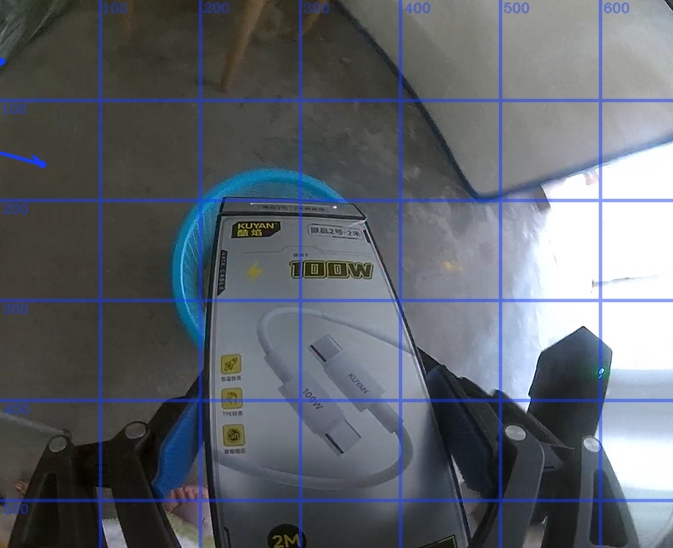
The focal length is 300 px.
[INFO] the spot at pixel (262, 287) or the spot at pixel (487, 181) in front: The spot at pixel (262, 287).
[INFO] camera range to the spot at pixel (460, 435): 8.4 cm.
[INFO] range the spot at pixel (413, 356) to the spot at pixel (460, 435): 4.2 cm.
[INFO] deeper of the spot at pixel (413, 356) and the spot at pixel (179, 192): The spot at pixel (179, 192).
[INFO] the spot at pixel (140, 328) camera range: 42.7 cm.
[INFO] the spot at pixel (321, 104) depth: 66.8 cm.
